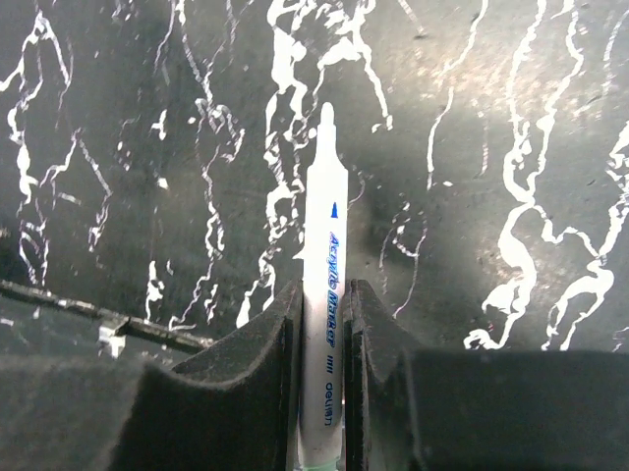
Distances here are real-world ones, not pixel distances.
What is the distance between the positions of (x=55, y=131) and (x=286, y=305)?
237mm

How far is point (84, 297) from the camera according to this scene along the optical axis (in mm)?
302

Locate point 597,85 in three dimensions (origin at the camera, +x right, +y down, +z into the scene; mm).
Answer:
(140, -74, 199)

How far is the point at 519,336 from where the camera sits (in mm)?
237

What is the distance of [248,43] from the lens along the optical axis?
236 mm

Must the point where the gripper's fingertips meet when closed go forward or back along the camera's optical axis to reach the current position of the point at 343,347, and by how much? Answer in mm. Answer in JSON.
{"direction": "back", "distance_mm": 25}

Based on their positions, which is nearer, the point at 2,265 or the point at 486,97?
the point at 486,97

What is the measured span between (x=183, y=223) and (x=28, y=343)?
164 mm

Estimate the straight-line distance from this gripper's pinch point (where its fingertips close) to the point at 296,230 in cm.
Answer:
10.8

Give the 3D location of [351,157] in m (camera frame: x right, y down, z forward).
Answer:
(0.021, -0.043, 0.237)

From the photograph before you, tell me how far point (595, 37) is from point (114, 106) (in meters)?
0.26

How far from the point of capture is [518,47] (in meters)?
0.20

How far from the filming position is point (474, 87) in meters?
0.21

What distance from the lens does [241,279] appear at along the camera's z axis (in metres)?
0.27

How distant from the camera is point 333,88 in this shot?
0.756 feet

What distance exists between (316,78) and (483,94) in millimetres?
88

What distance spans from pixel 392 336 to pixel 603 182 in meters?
0.18

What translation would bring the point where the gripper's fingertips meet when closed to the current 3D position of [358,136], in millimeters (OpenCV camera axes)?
(20, -73, 84)

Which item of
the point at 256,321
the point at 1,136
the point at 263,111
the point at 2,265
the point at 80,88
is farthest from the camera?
the point at 2,265

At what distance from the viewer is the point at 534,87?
206mm

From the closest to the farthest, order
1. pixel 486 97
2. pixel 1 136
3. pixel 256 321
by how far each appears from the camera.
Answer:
pixel 256 321, pixel 486 97, pixel 1 136

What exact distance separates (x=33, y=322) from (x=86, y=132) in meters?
0.15

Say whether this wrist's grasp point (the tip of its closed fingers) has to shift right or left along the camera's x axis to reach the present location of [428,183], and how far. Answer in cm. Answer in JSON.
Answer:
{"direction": "right", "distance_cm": 5.9}

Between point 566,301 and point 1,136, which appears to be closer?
point 566,301

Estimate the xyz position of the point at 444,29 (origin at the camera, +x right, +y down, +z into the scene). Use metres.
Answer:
(0.066, -0.104, 0.210)

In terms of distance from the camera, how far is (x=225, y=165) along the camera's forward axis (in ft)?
0.84

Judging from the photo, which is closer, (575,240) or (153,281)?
(575,240)
